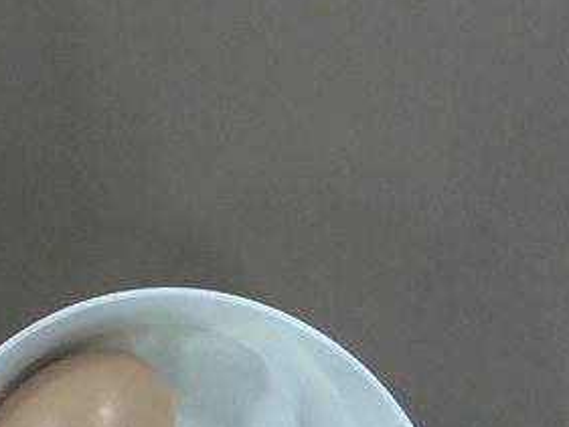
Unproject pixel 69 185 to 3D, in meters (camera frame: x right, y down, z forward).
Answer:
(-0.059, -0.008, 0.257)

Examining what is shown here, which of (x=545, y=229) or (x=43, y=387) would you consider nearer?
(x=43, y=387)

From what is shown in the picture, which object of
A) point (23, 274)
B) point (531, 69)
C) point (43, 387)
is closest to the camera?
point (43, 387)

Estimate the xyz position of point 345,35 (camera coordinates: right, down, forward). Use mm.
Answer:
(17, -51, 270)

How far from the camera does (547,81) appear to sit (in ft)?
0.908

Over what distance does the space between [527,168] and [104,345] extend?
0.421 ft

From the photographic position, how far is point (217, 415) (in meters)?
0.254

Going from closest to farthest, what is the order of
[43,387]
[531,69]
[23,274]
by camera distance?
[43,387], [23,274], [531,69]

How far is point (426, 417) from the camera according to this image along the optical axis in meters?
0.265

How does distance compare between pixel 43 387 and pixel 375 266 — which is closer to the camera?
pixel 43 387

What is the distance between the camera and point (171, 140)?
10.31 inches

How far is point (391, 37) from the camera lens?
0.272m

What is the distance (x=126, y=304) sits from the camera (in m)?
0.221

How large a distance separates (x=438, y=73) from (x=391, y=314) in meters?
0.070

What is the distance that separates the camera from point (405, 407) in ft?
0.869

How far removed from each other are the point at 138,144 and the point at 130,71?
21 mm

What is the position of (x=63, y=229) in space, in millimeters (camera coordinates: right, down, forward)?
(-61, 5, 256)

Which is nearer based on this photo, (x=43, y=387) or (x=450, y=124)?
(x=43, y=387)

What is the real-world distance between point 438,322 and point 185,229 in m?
0.075

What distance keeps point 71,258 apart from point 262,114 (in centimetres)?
6.7

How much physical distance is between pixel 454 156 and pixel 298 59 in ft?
0.171

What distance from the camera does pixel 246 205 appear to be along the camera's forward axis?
0.263 meters

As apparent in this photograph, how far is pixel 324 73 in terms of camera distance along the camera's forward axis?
269mm
